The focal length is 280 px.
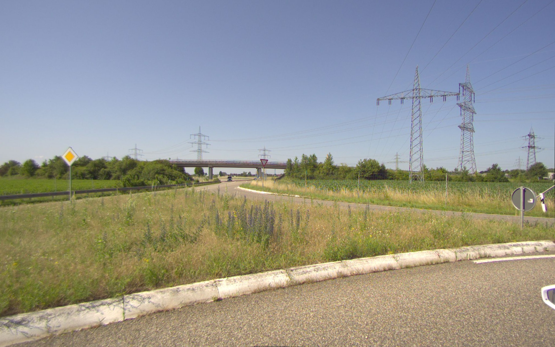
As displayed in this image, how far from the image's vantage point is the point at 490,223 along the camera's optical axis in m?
7.39

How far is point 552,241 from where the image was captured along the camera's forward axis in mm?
6340

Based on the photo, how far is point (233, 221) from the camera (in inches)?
257

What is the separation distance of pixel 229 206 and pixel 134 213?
3072 mm

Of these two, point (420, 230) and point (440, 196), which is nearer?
point (420, 230)

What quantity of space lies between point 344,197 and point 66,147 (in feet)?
49.3

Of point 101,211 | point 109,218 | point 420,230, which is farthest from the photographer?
point 101,211

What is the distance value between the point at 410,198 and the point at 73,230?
16563mm

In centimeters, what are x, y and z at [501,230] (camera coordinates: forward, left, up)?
(674, -526, -125)

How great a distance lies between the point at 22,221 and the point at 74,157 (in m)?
5.52

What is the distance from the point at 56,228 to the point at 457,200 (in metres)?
17.3

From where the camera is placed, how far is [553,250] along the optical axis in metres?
5.93

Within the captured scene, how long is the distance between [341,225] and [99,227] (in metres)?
5.37

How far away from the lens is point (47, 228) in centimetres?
669

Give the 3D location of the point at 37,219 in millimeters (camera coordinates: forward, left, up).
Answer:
(7591, 6450, -1138)

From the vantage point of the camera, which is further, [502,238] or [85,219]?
[85,219]

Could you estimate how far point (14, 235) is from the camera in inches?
239

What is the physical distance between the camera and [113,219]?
22.9 ft

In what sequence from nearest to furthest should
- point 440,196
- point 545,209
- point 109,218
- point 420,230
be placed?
point 420,230 < point 109,218 < point 545,209 < point 440,196

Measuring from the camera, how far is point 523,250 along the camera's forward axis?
5.83 m

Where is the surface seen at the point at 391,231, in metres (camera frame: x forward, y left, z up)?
(6.07, -2.39, -1.15)

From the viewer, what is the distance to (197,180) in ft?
231

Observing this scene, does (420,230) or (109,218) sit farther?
(109,218)
